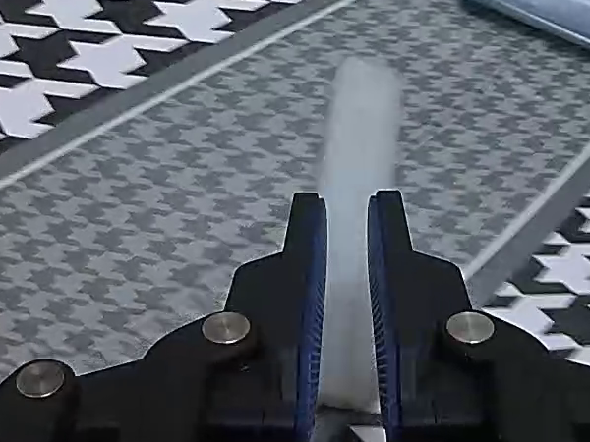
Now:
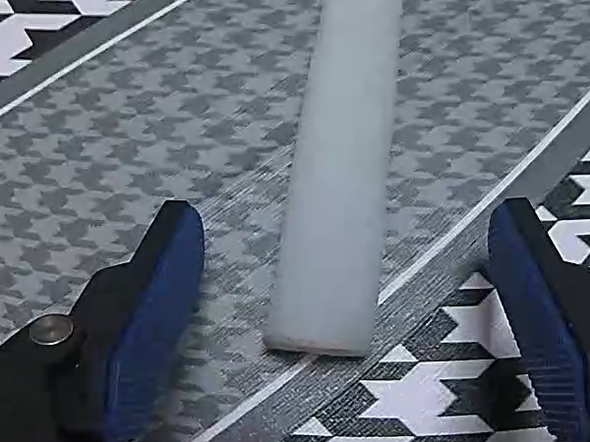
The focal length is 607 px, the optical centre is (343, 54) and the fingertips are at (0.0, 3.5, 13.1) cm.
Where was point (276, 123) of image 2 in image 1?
[280, 201]
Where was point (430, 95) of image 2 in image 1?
[416, 182]
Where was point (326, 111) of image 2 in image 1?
[337, 192]
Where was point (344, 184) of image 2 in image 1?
[354, 258]
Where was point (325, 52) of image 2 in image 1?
[334, 139]
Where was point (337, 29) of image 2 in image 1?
[344, 119]
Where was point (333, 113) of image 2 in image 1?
[343, 194]
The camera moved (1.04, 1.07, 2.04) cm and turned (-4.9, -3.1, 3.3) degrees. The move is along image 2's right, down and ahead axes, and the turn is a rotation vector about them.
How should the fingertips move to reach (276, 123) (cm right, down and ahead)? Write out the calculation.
Match in image 1: (280, 201)
Lens distortion: small
Corrected for the turn = (280, 201) rotated by (4.9, 3.1, -3.3) degrees = (321, 149)
Disparity in x = 321 - 276 = 45 px
Pixels from centre = 321 - 343 = -22 px
Depth = (focal length × move right - pixels from centre × move ahead) / disparity = (607 × 1.04 - (-22) × 2.04) / 45 = (631.28 - (-44.88)) / 45 = 676.16 / 45 = 15.0 cm
Right of the camera = (x - centre x) × depth / focal length = (276 - 343) × 15.0 / 607 = -1.7 cm
Down from the camera = (y - centre y) × depth / focal length = (123 - 54) × 15.0 / 607 = 1.7 cm
From the fingertips = (right, down, depth) - fingertips = (-1.7, 1.7, 15.0) - (0.0, 3.5, 13.1) = (-1.7, -1.8, 1.9) cm
Between the fingers? no
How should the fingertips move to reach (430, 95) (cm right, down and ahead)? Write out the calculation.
Match in image 1: (416, 182)
Lens distortion: too large to triangulate
Depth ≈ 16.1 cm
Right of the camera = (x - centre x) × depth / focal length = (430 - 343) × 16.1 / 607 = 2.3 cm
Down from the camera = (y - centre y) × depth / focal length = (95 - 54) × 16.1 / 607 = 1.1 cm
From the fingertips = (right, down, depth) - fingertips = (2.3, 1.1, 16.1) - (0.0, 3.5, 13.1) = (2.3, -2.4, 3.0) cm
Between the fingers? no
